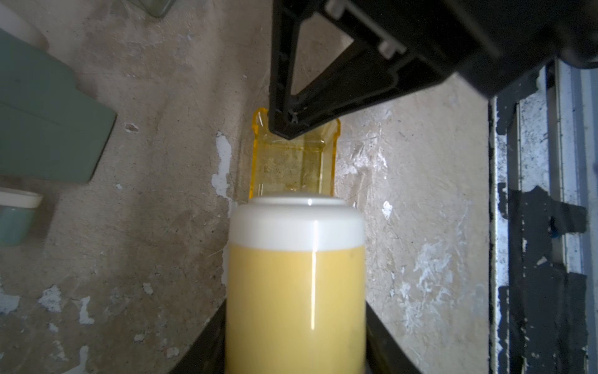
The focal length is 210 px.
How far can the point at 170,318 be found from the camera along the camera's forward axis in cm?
13.2

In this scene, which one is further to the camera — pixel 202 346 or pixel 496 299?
pixel 496 299

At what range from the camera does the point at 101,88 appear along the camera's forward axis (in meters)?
0.15

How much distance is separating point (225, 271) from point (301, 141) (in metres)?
0.10

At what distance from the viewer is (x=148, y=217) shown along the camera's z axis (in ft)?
0.45

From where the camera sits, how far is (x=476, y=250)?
0.14 meters

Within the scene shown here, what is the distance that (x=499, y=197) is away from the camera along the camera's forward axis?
0.15 metres

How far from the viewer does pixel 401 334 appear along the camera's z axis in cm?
13.5

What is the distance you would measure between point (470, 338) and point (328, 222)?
0.15 metres

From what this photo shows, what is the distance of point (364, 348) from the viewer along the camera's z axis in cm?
7.3

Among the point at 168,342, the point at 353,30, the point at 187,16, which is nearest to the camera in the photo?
the point at 353,30

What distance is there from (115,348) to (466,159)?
25.8cm

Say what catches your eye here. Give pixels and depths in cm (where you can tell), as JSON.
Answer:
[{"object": "clear yellow tray", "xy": [293, 162]}, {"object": "yellow pencil sharpener", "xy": [295, 275], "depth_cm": 6.3}]

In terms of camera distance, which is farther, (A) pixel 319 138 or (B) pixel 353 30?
(A) pixel 319 138

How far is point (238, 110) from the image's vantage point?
0.15 metres

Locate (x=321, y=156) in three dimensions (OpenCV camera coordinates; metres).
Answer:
(0.017, -0.018, 0.145)

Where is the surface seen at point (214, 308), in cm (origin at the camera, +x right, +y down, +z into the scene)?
(-5.3, 7.4, 13.3)
